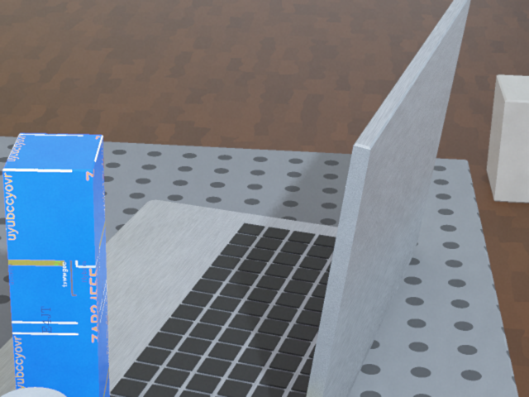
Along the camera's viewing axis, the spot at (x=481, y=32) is 4.485 m out.
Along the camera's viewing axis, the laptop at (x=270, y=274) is 0.843 m out.
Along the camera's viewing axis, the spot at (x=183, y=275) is 0.840 m out.
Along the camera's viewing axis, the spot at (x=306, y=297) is 0.816 m out.
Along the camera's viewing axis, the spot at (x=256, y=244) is 0.885 m out.
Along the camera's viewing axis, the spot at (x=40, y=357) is 0.588 m out.
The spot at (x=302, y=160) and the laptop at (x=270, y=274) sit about 0.245 m from each other.
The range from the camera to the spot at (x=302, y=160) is 1.071 m.
